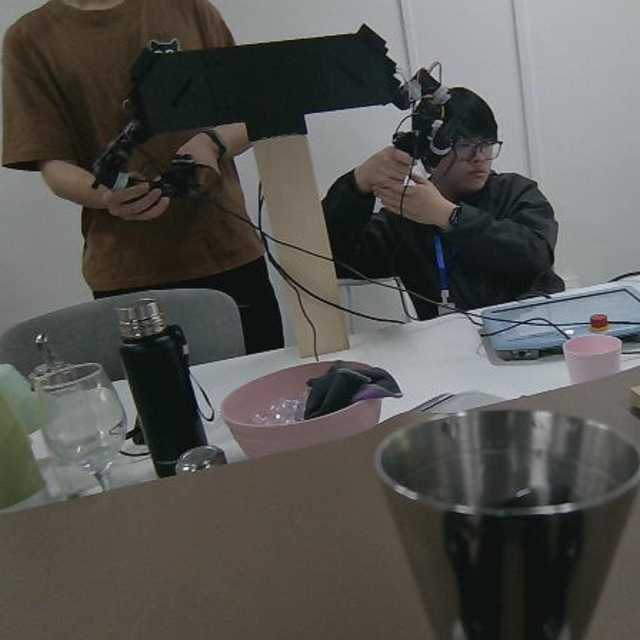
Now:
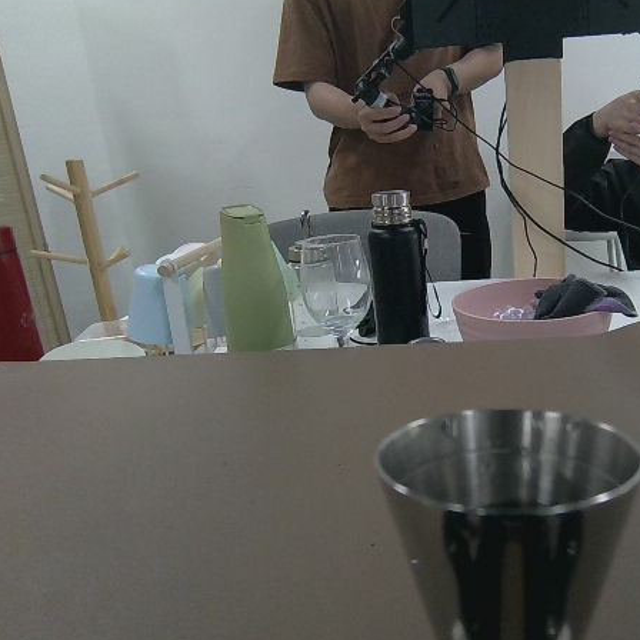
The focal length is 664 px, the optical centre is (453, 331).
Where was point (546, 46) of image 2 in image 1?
[289, 124]
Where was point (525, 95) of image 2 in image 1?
[276, 172]
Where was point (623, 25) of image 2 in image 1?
[362, 99]
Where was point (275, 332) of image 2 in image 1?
[18, 480]
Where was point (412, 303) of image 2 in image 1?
[180, 411]
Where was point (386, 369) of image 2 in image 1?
[143, 516]
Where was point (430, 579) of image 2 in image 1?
on the gripper
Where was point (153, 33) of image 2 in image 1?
out of view
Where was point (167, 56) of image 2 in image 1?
out of view
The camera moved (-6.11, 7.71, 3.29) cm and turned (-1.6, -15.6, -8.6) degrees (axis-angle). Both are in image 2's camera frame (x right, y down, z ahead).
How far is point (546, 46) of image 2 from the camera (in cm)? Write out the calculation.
Match in image 1: (289, 124)
Lens distortion: small
Without the rotation = (289, 124) rotated by (1.6, 15.6, 8.6) degrees = (505, 100)
Disparity in y = 100 - 46 = 54 px
Pixels from centre = 100 - 331 = -231 px
Depth = (focal length * move down - pixels from centre * move ahead) / disparity = (664 * 7.71 - (-231) * 3.29) / 54 = (5119.44 - (-759.99)) / 54 = 5879.43 / 54 = 108.9 cm
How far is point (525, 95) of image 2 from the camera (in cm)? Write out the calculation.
Match in image 1: (276, 172)
Lens distortion: small
Without the rotation = (276, 172) rotated by (1.6, 15.6, 8.6) degrees = (486, 146)
Disparity in y = 146 - 95 = 51 px
Pixels from centre = 146 - 331 = -185 px
Depth = (focal length * move down - pixels from centre * move ahead) / disparity = (664 * 7.71 - (-185) * 3.29) / 51 = (5119.44 - (-608.65)) / 51 = 5728.09 / 51 = 112.3 cm
